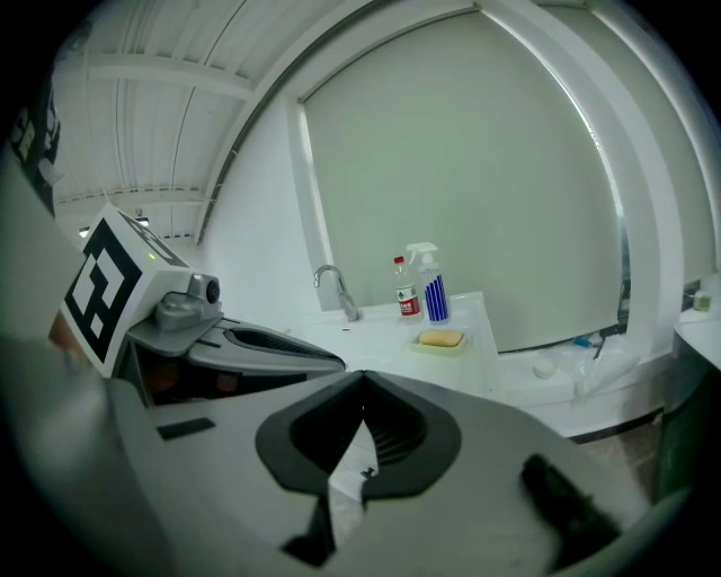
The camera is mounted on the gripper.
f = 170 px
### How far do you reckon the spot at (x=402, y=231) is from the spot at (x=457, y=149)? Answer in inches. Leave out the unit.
17.8

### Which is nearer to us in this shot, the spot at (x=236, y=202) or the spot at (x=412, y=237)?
spot at (x=412, y=237)

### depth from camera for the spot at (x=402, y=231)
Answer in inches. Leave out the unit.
30.7

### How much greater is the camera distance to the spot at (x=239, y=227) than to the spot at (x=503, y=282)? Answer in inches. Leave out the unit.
34.2

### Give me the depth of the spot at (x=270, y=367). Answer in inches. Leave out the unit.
3.4

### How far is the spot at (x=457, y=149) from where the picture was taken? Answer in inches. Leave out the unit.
22.5

